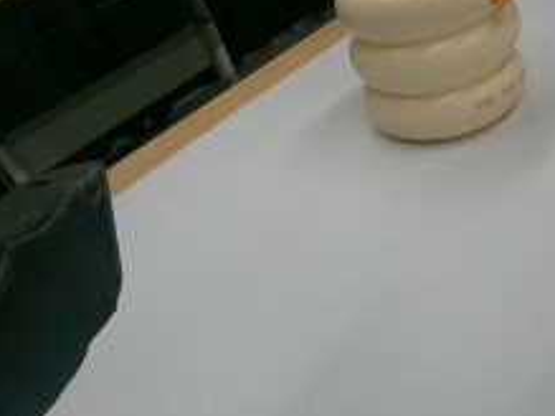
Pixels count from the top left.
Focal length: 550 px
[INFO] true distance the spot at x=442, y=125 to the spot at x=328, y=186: 8 centimeters
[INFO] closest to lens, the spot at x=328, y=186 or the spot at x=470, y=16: the spot at x=470, y=16
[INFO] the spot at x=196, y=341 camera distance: 27 centimeters
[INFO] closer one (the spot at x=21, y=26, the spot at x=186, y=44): the spot at x=21, y=26
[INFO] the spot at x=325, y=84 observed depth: 46 centimeters
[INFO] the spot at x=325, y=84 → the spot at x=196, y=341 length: 27 centimeters
